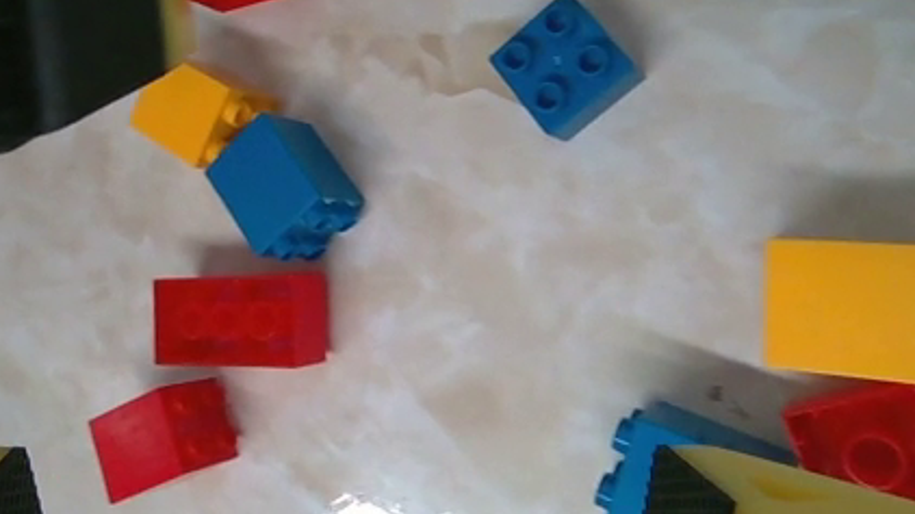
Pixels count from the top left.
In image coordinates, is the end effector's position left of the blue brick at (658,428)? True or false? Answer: true
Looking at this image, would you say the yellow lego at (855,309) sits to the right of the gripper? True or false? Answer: true
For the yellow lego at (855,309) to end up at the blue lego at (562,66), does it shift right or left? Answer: left
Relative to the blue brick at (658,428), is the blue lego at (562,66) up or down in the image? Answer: up
